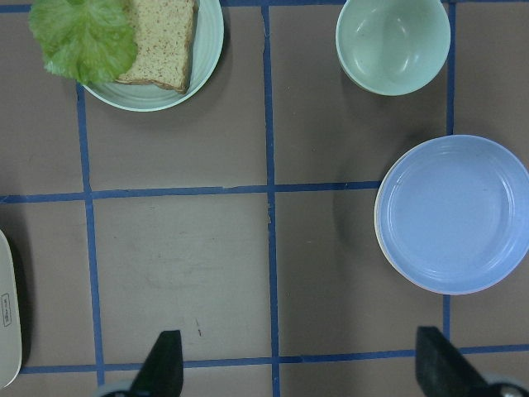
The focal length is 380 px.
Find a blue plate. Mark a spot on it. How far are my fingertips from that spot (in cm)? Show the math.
Where the fingertips would meet: pixel (296, 337), depth ≈ 16.0 cm
Blue plate: pixel (452, 203), depth ≈ 51.0 cm
Ahead = object depth − fingertip depth = 51.0 − 16.0 = 35.0 cm
Right of the fingertips ≈ 23.5 cm
Down from the fingertips ≈ -5.3 cm
Total distance = √(ahead² + right² + down²) = √(35.0² + 23.5² + (-5.3)²) = 42.5 cm
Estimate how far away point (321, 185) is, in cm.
51.3
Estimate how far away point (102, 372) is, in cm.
52.6
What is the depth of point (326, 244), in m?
0.52
